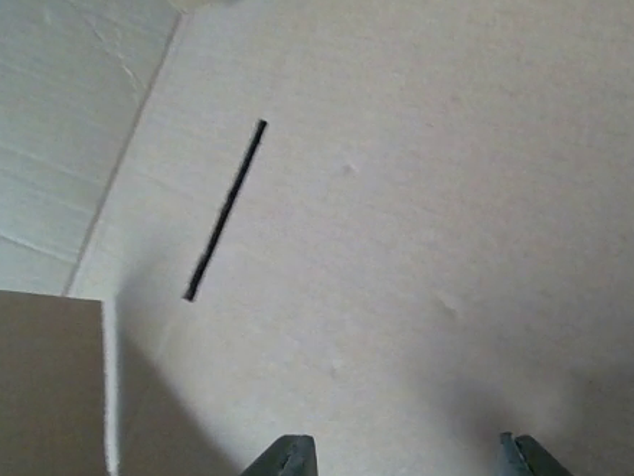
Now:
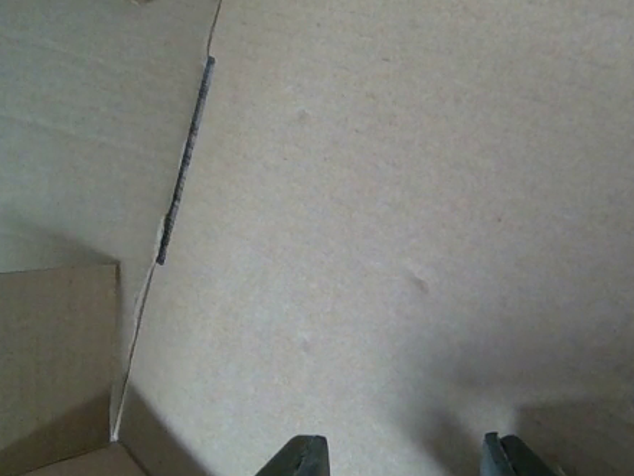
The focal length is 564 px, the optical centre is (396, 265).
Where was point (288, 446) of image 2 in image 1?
on the gripper
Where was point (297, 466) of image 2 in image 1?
on the gripper
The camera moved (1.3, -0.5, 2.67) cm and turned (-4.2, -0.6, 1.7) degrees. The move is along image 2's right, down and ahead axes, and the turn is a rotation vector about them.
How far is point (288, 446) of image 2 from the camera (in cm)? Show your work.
Same point in image 1: it moves with the camera, so can't triangulate
Estimated depth: about 8.7 cm
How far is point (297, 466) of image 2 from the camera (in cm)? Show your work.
Same point in image 1: it moves with the camera, so can't triangulate
Estimated depth: about 8.1 cm
